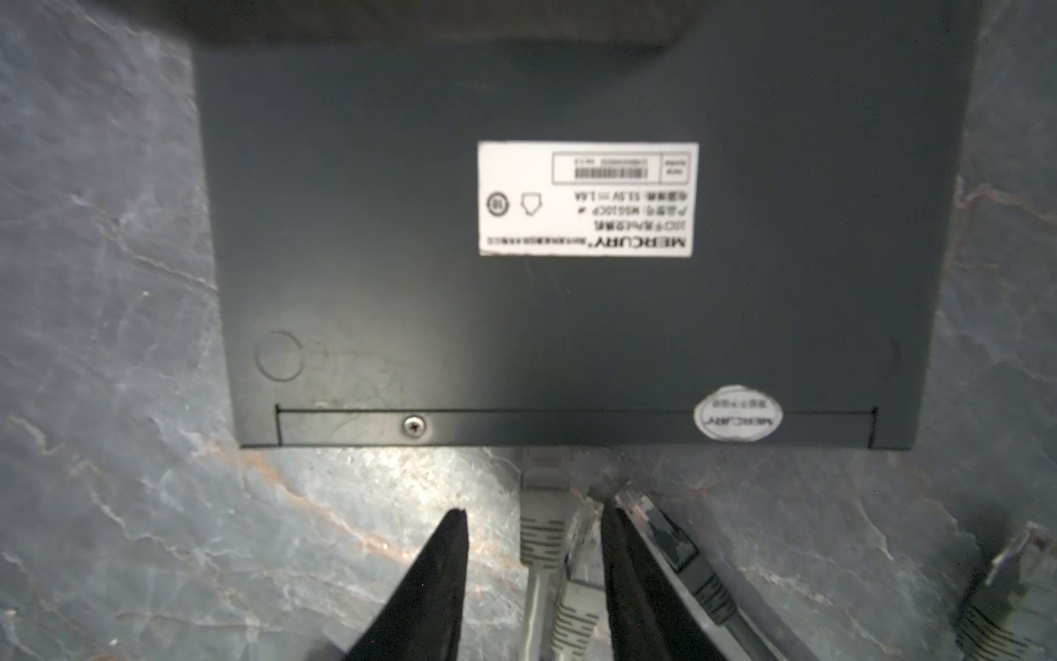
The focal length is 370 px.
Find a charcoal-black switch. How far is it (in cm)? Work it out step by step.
Pixel: (571, 320)
Opposite edges: (211, 225), (948, 225)
Apparent size = 948 - 211 = 737 px
True size ≈ 15.9 cm
Depth = focal length · true size / apparent size = 370 · 15.9 / 737 = 8.0 cm
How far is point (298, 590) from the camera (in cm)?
12.0
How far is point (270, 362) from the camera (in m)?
0.084
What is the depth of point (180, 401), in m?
0.112
